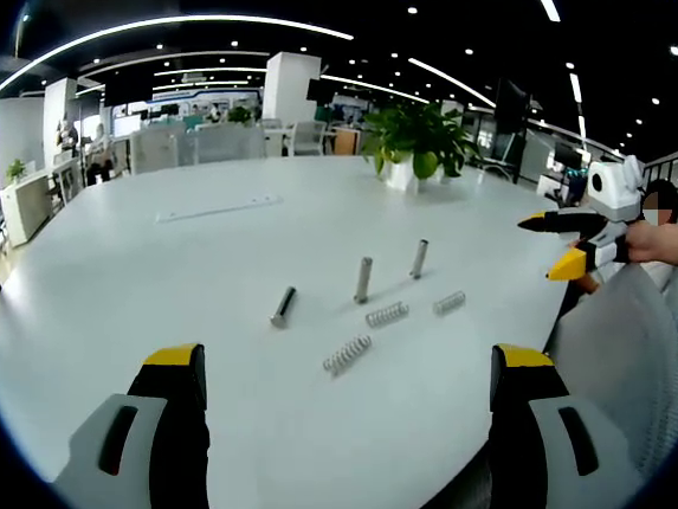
Input: How far does the spot at (x=369, y=450) lie from the point of view of this shot?
A) 31.2 cm
B) 6.8 cm
C) 14.6 cm
Output: C
Input: How far does the spot at (x=269, y=350) lie from the point of view of this shot?
A) 22.3 cm
B) 13.4 cm
Output: A
Input: How far does the spot at (x=199, y=165) lie from the point of view of this shot?
A) 90.4 cm
B) 434.2 cm
C) 198.1 cm
Output: A
Input: How far does the spot at (x=434, y=71) lie from the point of view of this shot?
A) 414.4 cm
B) 229.4 cm
Output: A
Input: How far does the spot at (x=462, y=387) lie from the point of view of this shot?
A) 19.5 cm
B) 9.0 cm
C) 4.1 cm
D) 1.9 cm
Output: A
Input: How far does the spot at (x=296, y=387) lie from the point of view of this shot?
A) 19.2 cm
B) 32.8 cm
C) 11.2 cm
Output: A
Input: Work out how far the spot at (x=220, y=100) is from the camera's viewpoint.
A) 481.1 cm
B) 857.4 cm
C) 1527.9 cm
D) 2722.8 cm
Output: A
Input: Estimate the true distance between the spot at (x=462, y=387) and the spot at (x=296, y=387).
A) 48.8 cm
B) 27.5 cm
C) 8.7 cm
D) 15.4 cm
Output: D
